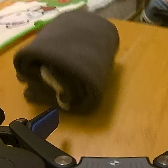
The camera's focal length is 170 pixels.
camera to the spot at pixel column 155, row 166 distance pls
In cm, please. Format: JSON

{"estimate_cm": 5.3}

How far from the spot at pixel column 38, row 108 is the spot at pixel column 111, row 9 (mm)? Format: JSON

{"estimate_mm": 699}

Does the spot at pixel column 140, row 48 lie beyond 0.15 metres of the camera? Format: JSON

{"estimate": true}

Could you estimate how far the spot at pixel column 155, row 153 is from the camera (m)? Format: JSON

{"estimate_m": 0.140}

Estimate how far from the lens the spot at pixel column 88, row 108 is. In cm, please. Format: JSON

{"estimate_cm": 18.2}

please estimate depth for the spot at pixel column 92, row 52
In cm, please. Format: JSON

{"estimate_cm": 17.3}

